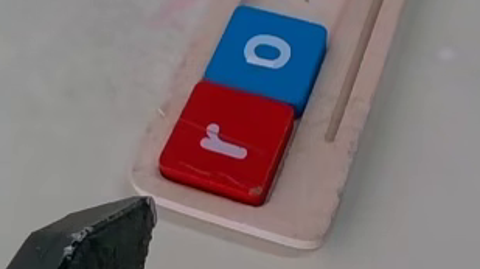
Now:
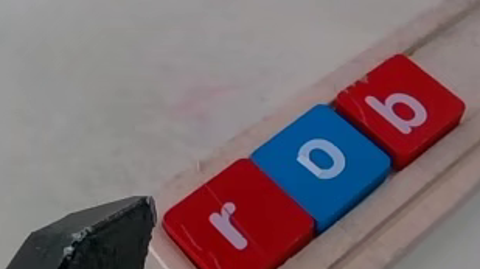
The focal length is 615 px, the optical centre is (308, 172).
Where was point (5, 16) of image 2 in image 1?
out of view
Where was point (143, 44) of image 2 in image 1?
out of view
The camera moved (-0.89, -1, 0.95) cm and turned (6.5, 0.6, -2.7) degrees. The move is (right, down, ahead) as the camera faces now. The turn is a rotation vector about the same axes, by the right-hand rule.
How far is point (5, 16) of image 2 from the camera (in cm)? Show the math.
Match in image 1: out of view, so can't triangulate
Depth ≈ 21.9 cm
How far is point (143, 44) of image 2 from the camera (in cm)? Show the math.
Match in image 1: out of view, so can't triangulate
Depth ≈ 21.8 cm
